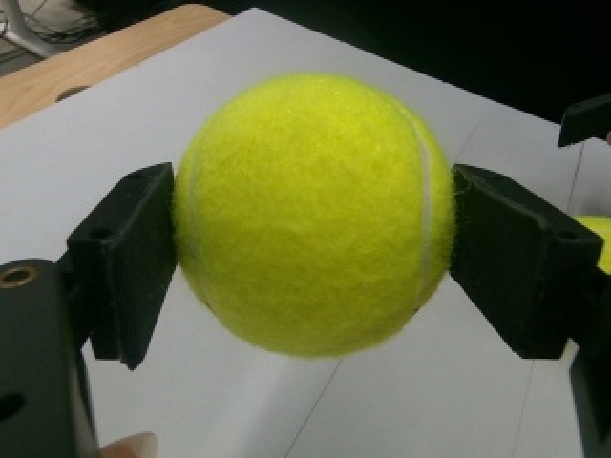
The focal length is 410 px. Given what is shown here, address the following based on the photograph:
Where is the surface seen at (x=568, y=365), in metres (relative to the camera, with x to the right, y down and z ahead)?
(0.150, 0.078, 0.244)

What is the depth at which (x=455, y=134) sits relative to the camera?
0.389m

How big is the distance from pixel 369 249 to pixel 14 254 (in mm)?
231

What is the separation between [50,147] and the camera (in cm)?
29.3

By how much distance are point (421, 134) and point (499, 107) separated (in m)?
0.397

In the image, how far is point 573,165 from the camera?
0.379m

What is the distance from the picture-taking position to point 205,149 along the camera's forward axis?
0.088m

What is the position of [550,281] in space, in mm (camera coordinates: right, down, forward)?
(43, 9, 75)

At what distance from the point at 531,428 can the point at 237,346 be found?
0.508 ft

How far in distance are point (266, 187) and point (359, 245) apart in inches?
0.83

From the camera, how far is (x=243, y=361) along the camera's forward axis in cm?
20.9

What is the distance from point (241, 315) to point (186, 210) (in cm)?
2.6

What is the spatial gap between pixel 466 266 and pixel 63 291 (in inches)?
3.26

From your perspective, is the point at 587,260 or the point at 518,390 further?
the point at 518,390

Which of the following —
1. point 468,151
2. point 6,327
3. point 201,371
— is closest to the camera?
point 6,327

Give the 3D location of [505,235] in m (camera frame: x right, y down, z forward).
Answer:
(0.039, 0.001, 0.084)

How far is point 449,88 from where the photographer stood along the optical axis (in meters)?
0.446

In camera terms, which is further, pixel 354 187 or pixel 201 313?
pixel 201 313

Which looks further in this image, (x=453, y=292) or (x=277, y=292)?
(x=453, y=292)

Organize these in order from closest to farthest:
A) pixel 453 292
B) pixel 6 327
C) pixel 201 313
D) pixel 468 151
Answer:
pixel 6 327 < pixel 201 313 < pixel 453 292 < pixel 468 151

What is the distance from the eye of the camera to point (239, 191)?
0.269ft

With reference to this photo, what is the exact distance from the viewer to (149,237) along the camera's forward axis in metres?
0.085

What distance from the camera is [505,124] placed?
411mm
